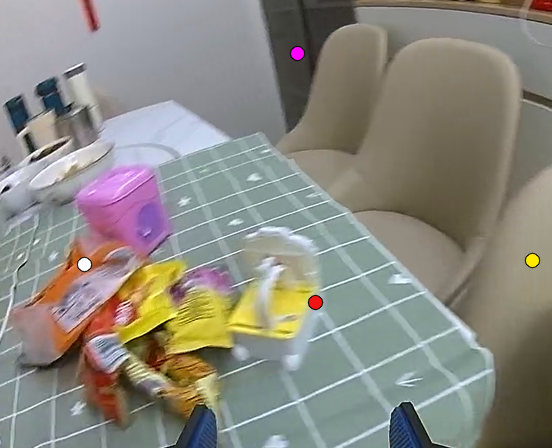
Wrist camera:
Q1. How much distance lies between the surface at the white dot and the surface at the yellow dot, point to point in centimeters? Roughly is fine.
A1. 43

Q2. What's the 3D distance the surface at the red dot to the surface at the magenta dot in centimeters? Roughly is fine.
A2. 175

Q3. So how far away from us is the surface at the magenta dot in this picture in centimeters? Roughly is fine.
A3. 184

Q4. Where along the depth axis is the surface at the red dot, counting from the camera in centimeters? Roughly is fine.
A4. 32

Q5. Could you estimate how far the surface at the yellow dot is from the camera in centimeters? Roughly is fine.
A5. 30

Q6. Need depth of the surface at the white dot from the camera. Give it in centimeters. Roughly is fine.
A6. 40

